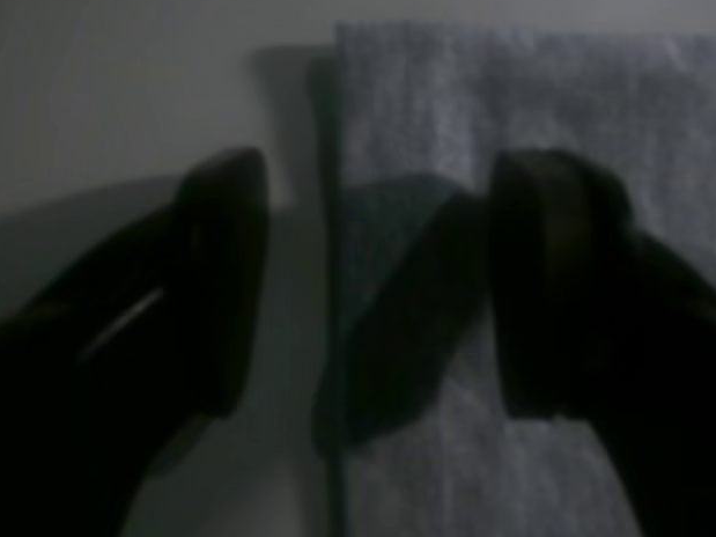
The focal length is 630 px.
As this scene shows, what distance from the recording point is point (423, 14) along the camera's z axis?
12.4cm

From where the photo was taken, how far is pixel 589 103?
0.12 meters

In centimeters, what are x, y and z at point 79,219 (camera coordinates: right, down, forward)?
(-5.4, -1.0, 12.5)

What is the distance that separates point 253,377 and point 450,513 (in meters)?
0.04

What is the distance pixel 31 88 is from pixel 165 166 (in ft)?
0.10

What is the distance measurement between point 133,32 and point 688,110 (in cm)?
11.2

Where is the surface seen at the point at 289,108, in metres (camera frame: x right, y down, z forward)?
(-0.013, -0.032, 0.125)

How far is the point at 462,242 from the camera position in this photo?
0.12 m

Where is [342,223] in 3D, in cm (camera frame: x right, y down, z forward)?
(-0.3, -0.9, 12.2)

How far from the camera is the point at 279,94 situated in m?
0.12

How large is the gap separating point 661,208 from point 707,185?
0.035ft

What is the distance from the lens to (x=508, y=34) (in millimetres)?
119

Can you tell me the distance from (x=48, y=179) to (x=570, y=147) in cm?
10.2

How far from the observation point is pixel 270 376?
0.410ft

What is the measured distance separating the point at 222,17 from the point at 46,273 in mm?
60

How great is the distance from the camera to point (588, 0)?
12.4 centimetres

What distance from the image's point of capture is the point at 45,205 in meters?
0.12

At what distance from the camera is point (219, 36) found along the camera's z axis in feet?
0.41
